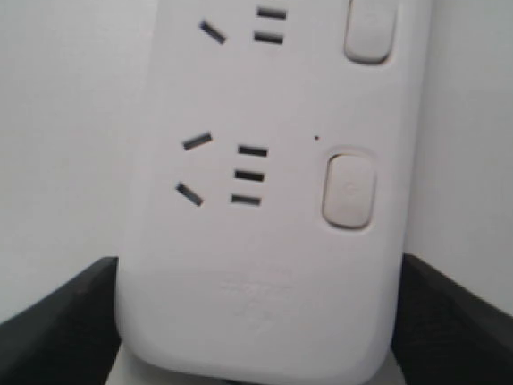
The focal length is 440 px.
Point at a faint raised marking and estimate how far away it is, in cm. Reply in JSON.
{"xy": [256, 294], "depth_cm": 10.9}
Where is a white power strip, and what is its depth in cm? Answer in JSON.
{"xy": [273, 101], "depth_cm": 11.3}
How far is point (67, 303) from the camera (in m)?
0.092
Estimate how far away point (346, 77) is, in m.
0.114
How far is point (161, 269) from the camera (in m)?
0.109
